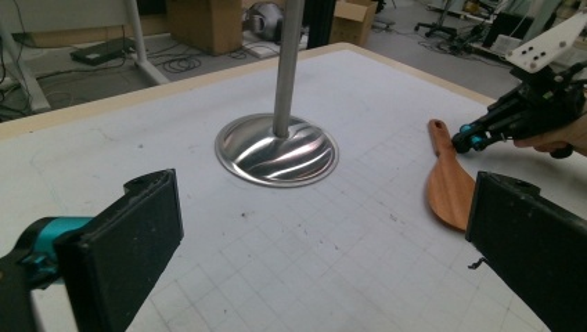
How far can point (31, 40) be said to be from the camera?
1.972 m

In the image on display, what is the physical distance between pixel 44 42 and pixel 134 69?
27.49 inches

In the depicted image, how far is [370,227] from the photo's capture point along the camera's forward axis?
0.287 metres

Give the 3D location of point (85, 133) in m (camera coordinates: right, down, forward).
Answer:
(-0.244, -0.038, 0.349)

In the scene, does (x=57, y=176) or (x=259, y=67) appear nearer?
(x=57, y=176)

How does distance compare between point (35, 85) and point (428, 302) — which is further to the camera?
point (35, 85)

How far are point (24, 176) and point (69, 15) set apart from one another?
173.9 centimetres

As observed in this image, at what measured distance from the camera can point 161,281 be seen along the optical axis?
223 millimetres

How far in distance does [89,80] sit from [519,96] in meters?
2.044

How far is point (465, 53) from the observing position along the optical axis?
3.072 metres

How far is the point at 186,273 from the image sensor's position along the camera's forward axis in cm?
23.1

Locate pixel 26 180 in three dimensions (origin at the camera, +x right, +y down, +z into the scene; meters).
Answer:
(-0.255, 0.014, 0.284)

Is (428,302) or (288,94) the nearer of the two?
(428,302)

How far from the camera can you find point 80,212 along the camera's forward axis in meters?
0.263

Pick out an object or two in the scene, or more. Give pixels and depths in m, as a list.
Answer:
- spatula (446, 190): 0.328 m

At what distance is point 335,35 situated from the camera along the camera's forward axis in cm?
262.9

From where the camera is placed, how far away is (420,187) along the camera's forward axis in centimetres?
34.1

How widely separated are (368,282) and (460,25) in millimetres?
4250
